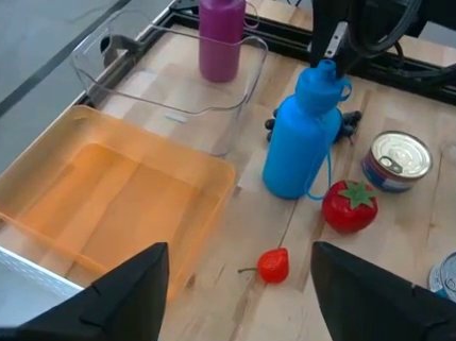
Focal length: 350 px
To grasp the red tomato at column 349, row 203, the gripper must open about 6.3 centimetres.
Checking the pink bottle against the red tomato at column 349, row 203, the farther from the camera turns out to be the pink bottle.
